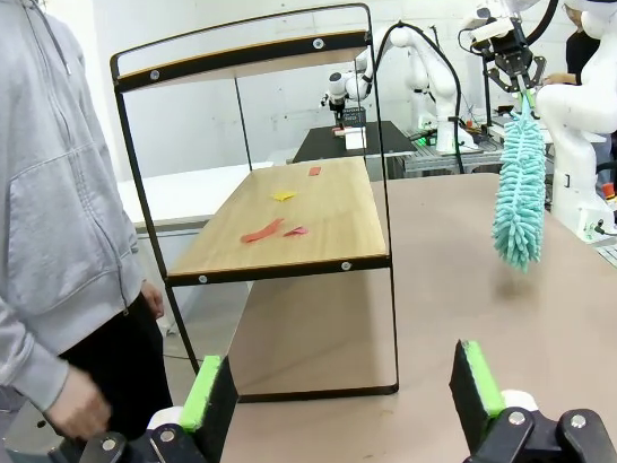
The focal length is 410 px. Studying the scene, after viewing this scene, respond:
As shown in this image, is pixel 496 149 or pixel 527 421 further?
pixel 496 149

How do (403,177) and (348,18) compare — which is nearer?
(403,177)

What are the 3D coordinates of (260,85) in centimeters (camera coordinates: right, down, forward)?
(-42.0, -128.0, 341.4)

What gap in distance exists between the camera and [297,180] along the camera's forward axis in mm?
609

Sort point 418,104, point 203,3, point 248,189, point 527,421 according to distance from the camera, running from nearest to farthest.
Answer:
1. point 527,421
2. point 248,189
3. point 418,104
4. point 203,3

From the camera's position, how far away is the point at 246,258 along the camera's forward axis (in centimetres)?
37.2

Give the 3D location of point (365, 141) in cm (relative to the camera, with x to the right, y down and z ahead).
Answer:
(30.7, -48.4, 215.7)

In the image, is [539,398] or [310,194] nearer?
[539,398]

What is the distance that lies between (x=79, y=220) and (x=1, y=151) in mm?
152

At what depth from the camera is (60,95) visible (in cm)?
49.2

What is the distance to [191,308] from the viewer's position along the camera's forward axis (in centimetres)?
235.7

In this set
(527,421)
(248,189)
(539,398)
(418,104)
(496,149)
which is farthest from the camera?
(418,104)

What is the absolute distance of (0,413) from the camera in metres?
1.516

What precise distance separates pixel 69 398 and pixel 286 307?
0.326m

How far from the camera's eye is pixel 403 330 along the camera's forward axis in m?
0.495

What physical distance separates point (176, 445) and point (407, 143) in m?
2.107

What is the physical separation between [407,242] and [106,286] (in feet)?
1.692

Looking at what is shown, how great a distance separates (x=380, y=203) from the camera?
943 mm

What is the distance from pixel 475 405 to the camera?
0.350ft

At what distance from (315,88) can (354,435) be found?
3.380m

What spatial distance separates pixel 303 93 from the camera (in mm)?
3429

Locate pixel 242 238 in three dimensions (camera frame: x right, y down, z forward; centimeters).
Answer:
(-6.8, 0.7, 41.8)

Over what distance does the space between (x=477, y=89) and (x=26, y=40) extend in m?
3.396
